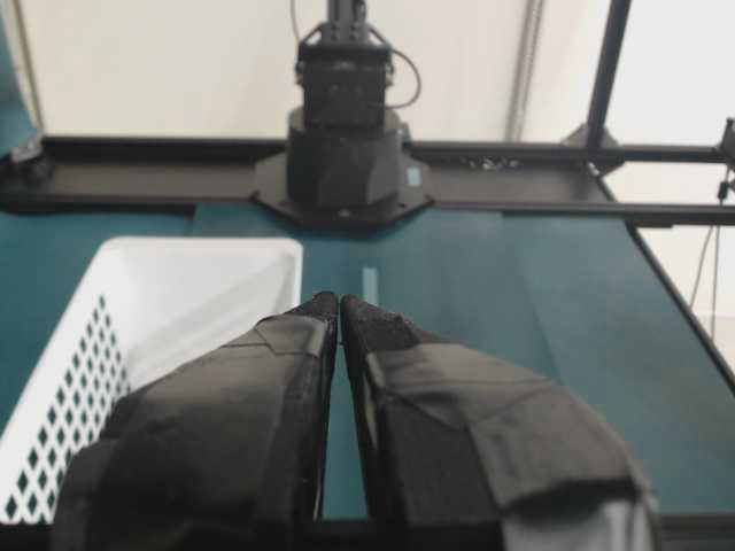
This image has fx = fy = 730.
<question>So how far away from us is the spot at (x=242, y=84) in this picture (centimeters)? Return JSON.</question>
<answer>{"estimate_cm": 137.5}</answer>
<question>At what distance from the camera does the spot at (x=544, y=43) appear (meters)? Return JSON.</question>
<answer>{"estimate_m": 1.316}</answer>
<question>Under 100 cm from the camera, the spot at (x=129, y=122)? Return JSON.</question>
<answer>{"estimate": false}</answer>
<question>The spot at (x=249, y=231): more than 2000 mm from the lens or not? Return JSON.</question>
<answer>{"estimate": false}</answer>
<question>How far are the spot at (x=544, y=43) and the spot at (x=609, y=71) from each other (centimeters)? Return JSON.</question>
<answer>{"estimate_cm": 48.4}</answer>
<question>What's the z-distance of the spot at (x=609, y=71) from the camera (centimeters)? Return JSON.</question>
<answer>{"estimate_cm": 86.7}</answer>
